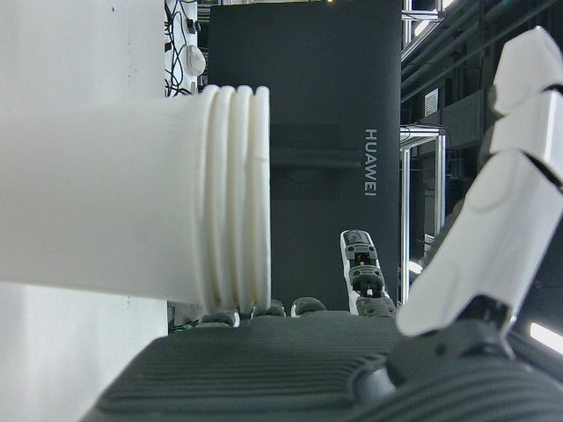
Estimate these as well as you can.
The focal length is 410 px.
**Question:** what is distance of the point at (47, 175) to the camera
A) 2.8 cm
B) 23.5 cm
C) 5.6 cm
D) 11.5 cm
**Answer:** D) 11.5 cm

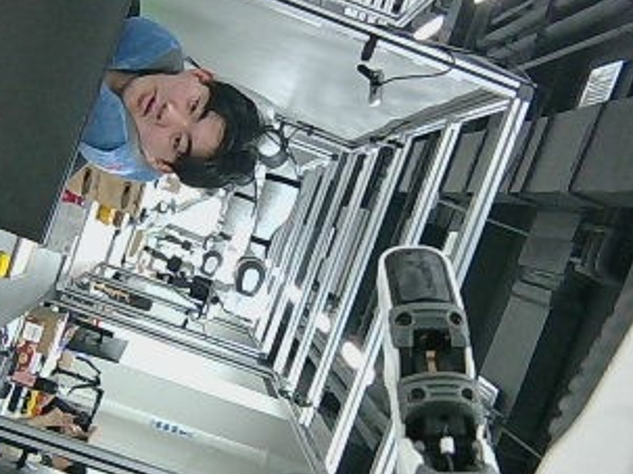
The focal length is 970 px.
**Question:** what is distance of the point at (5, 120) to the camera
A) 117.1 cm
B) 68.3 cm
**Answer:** B) 68.3 cm

